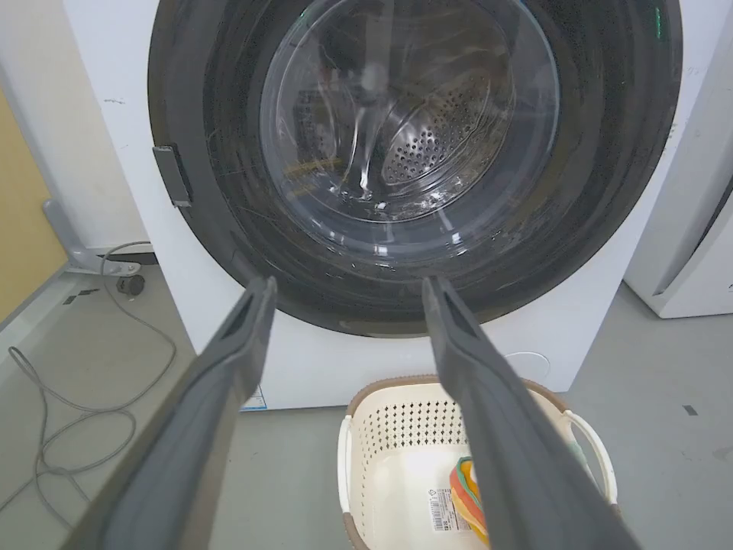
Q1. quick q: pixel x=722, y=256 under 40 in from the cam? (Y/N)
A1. Y

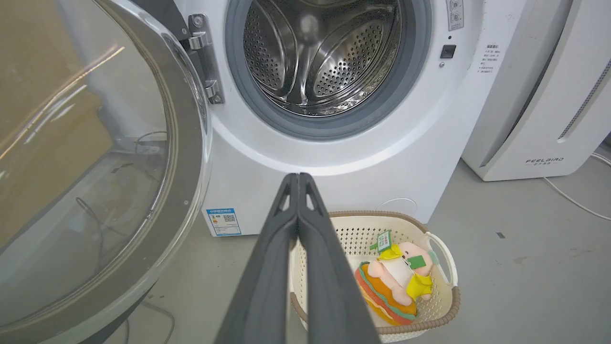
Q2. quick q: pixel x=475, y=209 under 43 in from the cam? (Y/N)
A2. Y

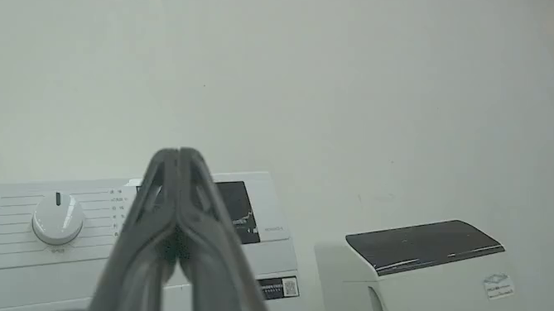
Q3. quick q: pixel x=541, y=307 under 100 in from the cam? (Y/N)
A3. Y

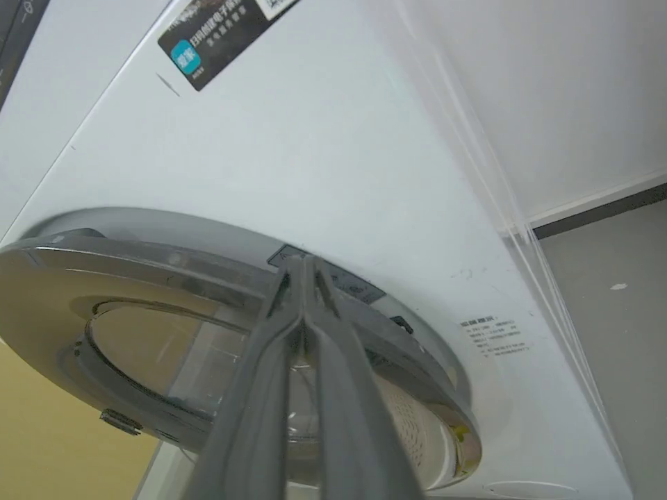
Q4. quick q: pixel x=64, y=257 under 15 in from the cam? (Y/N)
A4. Y

